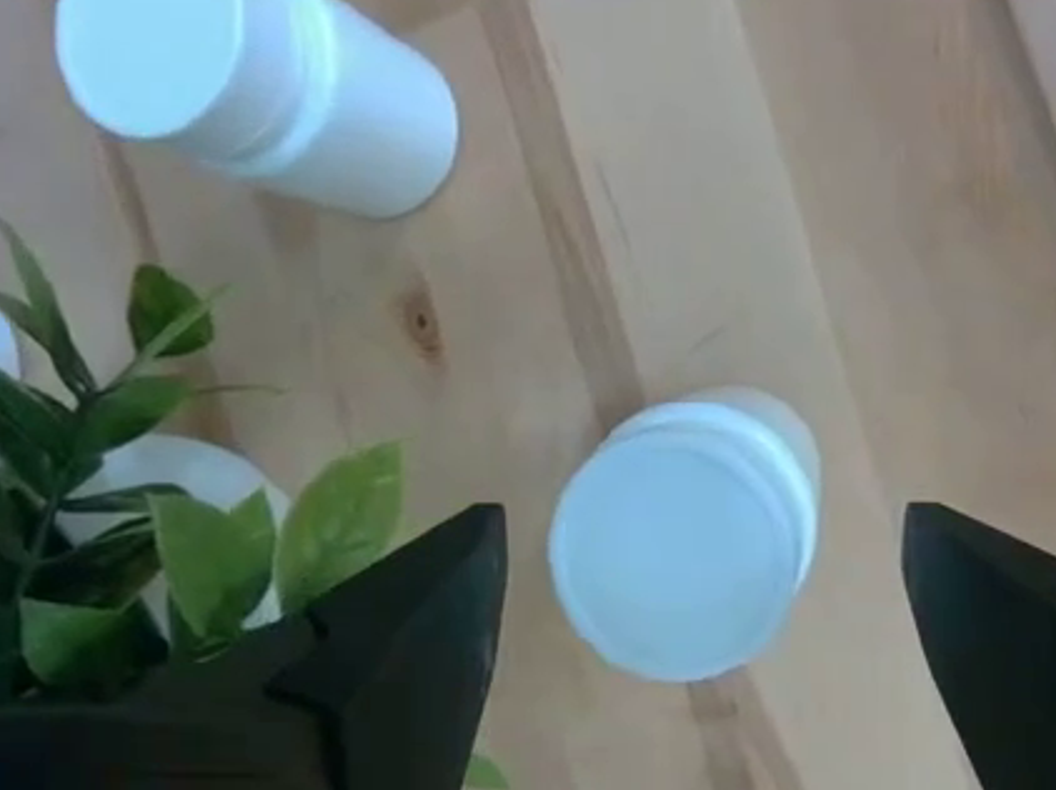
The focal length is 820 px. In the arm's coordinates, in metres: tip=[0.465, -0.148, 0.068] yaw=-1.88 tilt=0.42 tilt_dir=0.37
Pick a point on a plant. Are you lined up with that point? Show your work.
Plant: pixel (3, 616)
Going straight down, the gripper lands at: (729, 546)
Error right in the image ≈ -0.100 m
Error up in the image ≈ -0.012 m
Image right, in the arm's axes = (cos(yaw), sin(yaw)) = (cos(-1.88), sin(-1.88)) = (-0.304, -0.953)
Image up, in the arm's axes = (-sin(yaw), cos(yaw)) = (0.953, -0.304)
Move = error right · image right + error up · image up = -0.100 · (-0.304, -0.953) + (-0.012) · (0.953, -0.304) = (0.019, 0.099) m
Target = tip + move = (0.465, -0.148) + (0.019, 0.099) = (0.484, -0.049) m
Distance to move = √(0.019² + 0.099²) = 0.101 m
Lined up (within 0.02 m)? 0.101 ≥ 0.02, so no
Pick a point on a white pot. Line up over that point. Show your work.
White pot: pixel (191, 463)
Going straight down, the gripper lands at: (729, 546)
Error right in the image ≈ -0.144 m
Error up in the image ≈ 0.001 m
Image right, in the arm's axes = (cos(yaw), sin(yaw)) = (cos(-1.88), sin(-1.88)) = (-0.304, -0.953)
Image up, in the arm's axes = (-sin(yaw), cos(yaw)) = (0.953, -0.304)
Move = error right · image right + error up · image up = -0.144 · (-0.304, -0.953) + 0.001 · (0.953, -0.304) = (0.045, 0.137) m
Target = tip + move = (0.465, -0.148) + (0.045, 0.137) = (0.510, -0.011) m
Distance to move = √(0.045² + 0.137²) = 0.144 m
Lined up before the move (within 0.02 m)? 0.144 ≥ 0.02, so no
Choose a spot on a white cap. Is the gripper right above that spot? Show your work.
White cap: pixel (181, 53)
Going straight down, the gripper lands at: (729, 546)
Error right in the image ≈ -0.085 m
Error up in the image ≈ 0.073 m
Image right, in the arm's axes = (cos(yaw), sin(yaw)) = (cos(-1.88), sin(-1.88)) = (-0.304, -0.953)
Image up, in the arm's axes = (-sin(yaw), cos(yaw)) = (0.953, -0.304)
Move = error right · image right + error up · image up = -0.085 · (-0.304, -0.953) + 0.073 · (0.953, -0.304) = (0.095, 0.059) m
Target = tip + move = (0.465, -0.148) + (0.095, 0.059) = (0.560, -0.089) m
Distance to move = √(0.095² + 0.059²) = 0.112 m
Lined up (within 0.02 m)? 0.112 ≥ 0.02, so no
